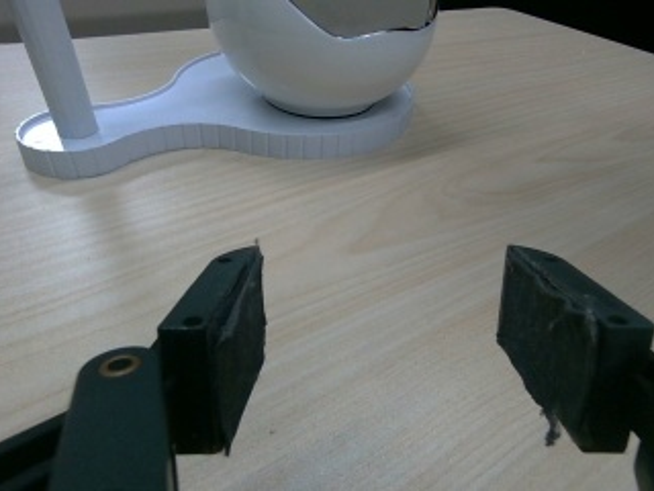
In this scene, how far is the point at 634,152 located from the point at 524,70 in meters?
0.17

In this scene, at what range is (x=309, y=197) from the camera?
233 millimetres

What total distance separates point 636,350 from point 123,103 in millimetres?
287

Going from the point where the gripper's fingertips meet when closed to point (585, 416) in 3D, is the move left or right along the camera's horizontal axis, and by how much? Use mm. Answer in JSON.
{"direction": "right", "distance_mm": 28}

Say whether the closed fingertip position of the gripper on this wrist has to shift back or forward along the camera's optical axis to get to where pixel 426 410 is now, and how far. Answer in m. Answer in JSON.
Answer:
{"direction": "forward", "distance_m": 0.029}

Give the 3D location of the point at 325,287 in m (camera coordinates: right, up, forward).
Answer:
(0.000, -0.017, 0.183)

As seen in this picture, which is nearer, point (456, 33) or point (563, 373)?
point (563, 373)

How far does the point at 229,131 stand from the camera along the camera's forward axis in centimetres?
26.0

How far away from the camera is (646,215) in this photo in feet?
0.79

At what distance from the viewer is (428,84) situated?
14.81 inches

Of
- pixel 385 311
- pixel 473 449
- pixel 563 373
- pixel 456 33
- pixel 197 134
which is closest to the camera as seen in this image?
pixel 563 373

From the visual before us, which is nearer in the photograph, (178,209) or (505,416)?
(505,416)

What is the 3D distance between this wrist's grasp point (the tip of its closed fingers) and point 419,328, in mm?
64

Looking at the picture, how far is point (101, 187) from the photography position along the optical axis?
8.93 inches

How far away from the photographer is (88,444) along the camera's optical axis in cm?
5.2

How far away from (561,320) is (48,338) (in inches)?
6.24

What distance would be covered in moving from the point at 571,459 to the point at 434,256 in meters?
0.10

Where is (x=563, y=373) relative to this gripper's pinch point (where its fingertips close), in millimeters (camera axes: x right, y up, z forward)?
(27, -15, -37)

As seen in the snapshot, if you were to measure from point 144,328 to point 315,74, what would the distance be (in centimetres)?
15.3

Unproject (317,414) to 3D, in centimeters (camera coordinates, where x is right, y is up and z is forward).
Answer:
(-0.3, -5.3, 13.9)

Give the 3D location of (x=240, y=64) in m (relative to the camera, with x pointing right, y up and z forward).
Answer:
(-0.048, 0.101, 0.251)

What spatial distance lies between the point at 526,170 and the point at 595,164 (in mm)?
56

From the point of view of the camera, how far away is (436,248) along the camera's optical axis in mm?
207

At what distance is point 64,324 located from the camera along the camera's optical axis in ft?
0.53

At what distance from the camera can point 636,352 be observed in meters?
0.07

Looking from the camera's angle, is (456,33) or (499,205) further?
(456,33)

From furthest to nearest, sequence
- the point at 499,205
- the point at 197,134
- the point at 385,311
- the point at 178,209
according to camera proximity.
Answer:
the point at 197,134, the point at 499,205, the point at 178,209, the point at 385,311
